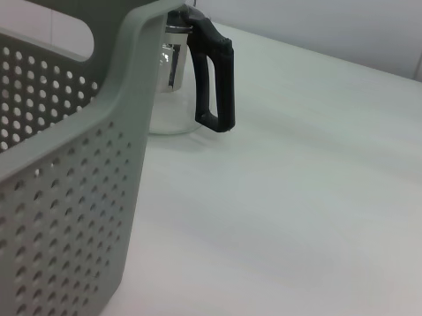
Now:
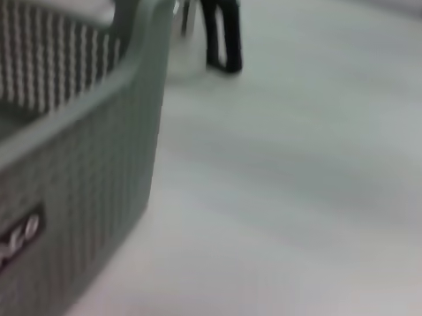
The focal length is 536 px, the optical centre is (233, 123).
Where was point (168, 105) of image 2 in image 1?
[151, 165]
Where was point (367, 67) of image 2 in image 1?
[365, 128]
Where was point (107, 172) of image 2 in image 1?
[73, 237]
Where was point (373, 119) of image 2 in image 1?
[377, 183]
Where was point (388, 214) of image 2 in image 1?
[407, 290]
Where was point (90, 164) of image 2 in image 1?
[51, 226]
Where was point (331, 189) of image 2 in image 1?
[339, 261]
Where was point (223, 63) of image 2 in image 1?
[214, 119]
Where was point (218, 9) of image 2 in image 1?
[209, 60]
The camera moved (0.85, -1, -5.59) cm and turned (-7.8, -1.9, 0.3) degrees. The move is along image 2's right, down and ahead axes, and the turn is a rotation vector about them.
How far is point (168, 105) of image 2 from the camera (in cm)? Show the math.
In image 1: (151, 165)
Lens distortion: small
With the camera's turn undone = (151, 165) rotated by (7.8, 1.9, -0.3) degrees = (169, 92)
Disparity in y = 92 - 105 = -13 px
Pixels from centre = 92 - 123 = -31 px
Depth = (focal length · move down - pixels from centre · move ahead) / disparity = (536 · (-1) - (-31) · (-5.59)) / (-13) = (-536 - 173.29) / (-13) = -709.29 / (-13) = 54.6 cm
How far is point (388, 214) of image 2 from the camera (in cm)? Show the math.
In image 1: (407, 290)
Lens distortion: small
With the camera's turn undone = (407, 290) rotated by (7.8, 1.9, -0.3) degrees = (422, 213)
Disparity in x = 422 - 388 = 34 px
Pixels from centre = 422 - 233 = 189 px
Depth = (focal length · move right - pixels from centre · move ahead) / disparity = (536 · 0.85 - 189 · (-5.59)) / 34 = (455.6 - (-1056.51)) / 34 = 1512.11 / 34 = 44.5 cm
